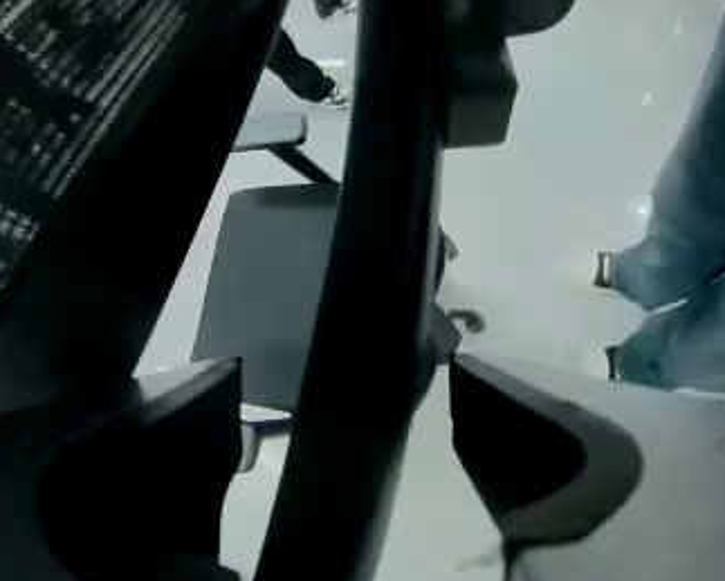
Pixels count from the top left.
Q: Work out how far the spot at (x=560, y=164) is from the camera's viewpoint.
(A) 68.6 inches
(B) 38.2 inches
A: (B) 38.2 inches
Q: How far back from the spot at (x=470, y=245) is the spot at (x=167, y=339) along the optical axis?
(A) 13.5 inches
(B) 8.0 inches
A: (A) 13.5 inches
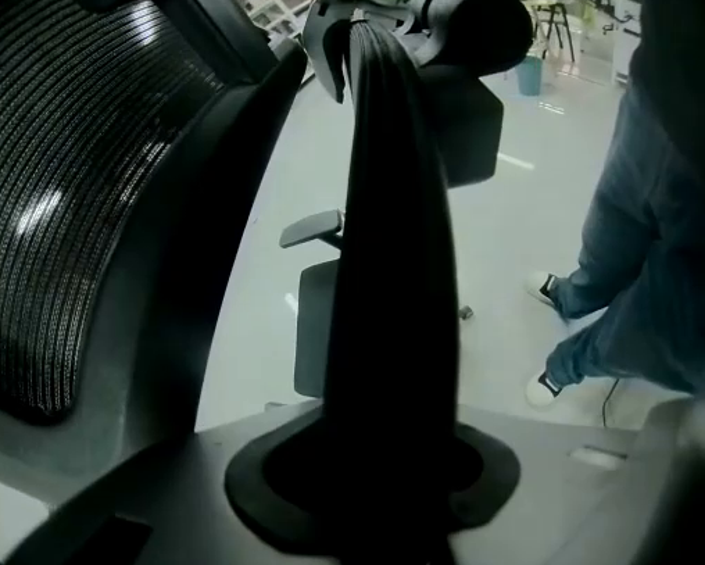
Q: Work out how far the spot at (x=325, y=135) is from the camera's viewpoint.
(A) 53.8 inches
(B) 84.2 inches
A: (B) 84.2 inches
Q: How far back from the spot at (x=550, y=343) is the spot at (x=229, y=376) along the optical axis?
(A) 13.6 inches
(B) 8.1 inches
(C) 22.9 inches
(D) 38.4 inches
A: (D) 38.4 inches
